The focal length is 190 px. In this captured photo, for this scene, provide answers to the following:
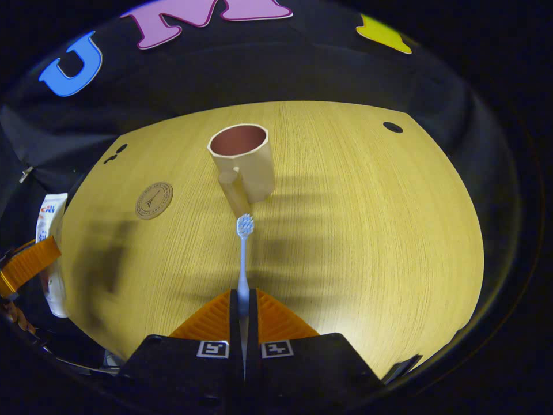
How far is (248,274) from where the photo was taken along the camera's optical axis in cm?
21.2

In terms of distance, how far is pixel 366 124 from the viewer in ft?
1.204

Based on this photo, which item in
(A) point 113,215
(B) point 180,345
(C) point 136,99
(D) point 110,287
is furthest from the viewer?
(C) point 136,99

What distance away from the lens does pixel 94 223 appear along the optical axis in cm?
28.0

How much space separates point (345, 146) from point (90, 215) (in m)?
0.634

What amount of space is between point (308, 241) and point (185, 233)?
0.177 metres

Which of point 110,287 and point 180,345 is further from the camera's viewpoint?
point 110,287

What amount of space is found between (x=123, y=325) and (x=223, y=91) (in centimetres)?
65.3

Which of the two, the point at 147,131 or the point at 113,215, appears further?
the point at 147,131

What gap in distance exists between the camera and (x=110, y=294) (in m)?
0.189

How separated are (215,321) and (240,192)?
0.472 ft

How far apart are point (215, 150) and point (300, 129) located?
22.2 centimetres

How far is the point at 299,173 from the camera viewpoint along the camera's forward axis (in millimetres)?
294

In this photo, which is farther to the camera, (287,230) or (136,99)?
(136,99)

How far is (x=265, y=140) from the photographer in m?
0.203

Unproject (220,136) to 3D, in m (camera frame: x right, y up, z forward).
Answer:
(-0.072, 0.110, 0.228)

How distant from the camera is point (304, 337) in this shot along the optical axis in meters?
0.074

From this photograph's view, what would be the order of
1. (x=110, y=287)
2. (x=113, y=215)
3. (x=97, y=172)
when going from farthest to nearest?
(x=97, y=172) → (x=113, y=215) → (x=110, y=287)

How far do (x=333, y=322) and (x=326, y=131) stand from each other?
37.7 centimetres

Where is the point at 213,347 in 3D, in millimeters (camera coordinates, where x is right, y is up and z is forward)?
(-23, -69, 55)

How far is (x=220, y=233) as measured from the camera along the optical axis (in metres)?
0.247

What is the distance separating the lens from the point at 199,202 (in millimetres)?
282

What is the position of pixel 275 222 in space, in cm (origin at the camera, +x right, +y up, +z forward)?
(-0.2, -2.3, 24.9)
